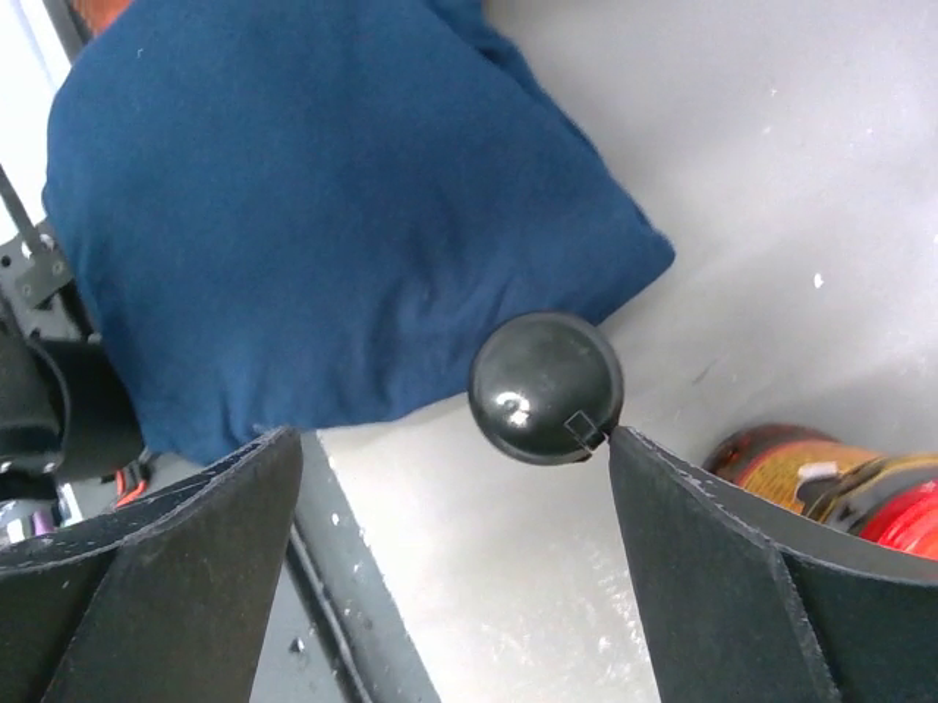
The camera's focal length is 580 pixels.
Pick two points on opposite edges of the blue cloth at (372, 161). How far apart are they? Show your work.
Physical span ≈ 20.5 cm
Endpoints: (80, 291), (540, 88)
Apparent span = √((540 - 80)² + (291 - 88)²) = 503 px
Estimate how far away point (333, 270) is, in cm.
21.1
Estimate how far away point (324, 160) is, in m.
0.208
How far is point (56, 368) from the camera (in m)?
0.209
